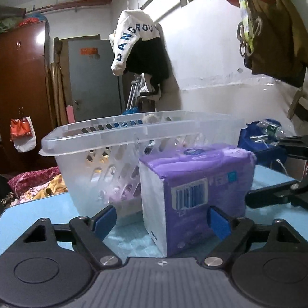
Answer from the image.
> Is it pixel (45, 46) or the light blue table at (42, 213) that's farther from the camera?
Pixel (45, 46)
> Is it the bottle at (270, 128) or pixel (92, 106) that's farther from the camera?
Pixel (92, 106)
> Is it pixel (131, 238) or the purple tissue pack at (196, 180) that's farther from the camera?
Pixel (131, 238)
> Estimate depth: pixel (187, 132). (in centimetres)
About 20 centimetres
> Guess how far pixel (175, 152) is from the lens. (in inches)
About 7 inches
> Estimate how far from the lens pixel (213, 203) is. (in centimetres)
About 16 centimetres
